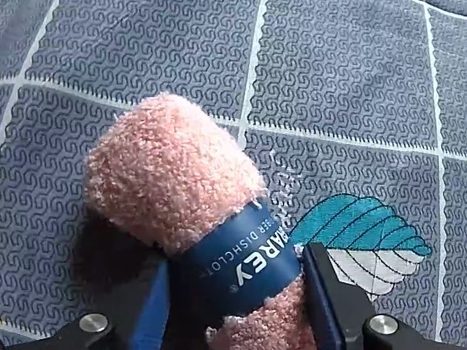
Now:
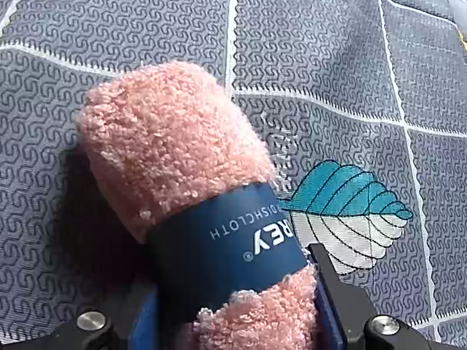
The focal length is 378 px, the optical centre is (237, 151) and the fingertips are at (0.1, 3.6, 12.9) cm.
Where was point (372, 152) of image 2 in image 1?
[396, 184]
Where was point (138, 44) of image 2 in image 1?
[161, 76]
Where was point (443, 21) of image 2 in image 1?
out of view
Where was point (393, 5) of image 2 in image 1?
[446, 15]
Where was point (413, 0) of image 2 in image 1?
out of view
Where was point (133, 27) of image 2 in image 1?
[156, 57]
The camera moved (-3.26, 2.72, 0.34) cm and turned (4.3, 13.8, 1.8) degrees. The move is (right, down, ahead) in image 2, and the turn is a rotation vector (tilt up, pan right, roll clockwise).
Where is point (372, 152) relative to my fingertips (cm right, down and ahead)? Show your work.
Match in image 1: (396, 184)
Lens distortion: noticeable, but triangulation still works here
Without the rotation = (396, 184) rotated by (-4.3, -13.8, -1.8) degrees = (299, 206)
Disparity in x = 299 - 372 = -73 px
Pixels from centre = 299 - 237 = 62 px
Depth = (focal length · move right - pixels from centre · move ahead) / disparity = (378 · (-3.26) - 62 · 0.34) / (-73) = (-1232.28 - 21.08) / (-73) = -1253.36 / (-73) = 17.2 cm
Right of the camera ≈ 6.4 cm
Down from the camera ≈ 0.0 cm
From the fingertips = (right, down, depth) - fingertips = (6.4, 0.0, 17.2) - (0.1, 3.6, 12.9) = (6.3, -3.6, 4.3) cm
Between the fingers? no
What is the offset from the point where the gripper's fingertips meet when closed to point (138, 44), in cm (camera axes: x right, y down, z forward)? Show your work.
Match in image 1: (161, 76)
Lens distortion: small
Without the rotation = (161, 76) rotated by (-4.3, -13.8, -1.8) degrees = (59, 104)
Disparity in x = 59 - 138 = -79 px
Pixels from centre = 59 - 237 = -178 px
Depth = (focal length · move right - pixels from centre · move ahead) / disparity = (378 · (-3.26) - (-178) · 0.34) / (-79) = (-1232.28 - (-60.52)) / (-79) = -1171.76 / (-79) = 14.8 cm
Right of the camera ≈ -4.1 cm
Down from the camera ≈ -4.4 cm
From the fingertips = (right, down, depth) - fingertips = (-4.1, -4.4, 14.8) - (0.1, 3.6, 12.9) = (-4.2, -8.0, 1.9) cm
Between the fingers? no
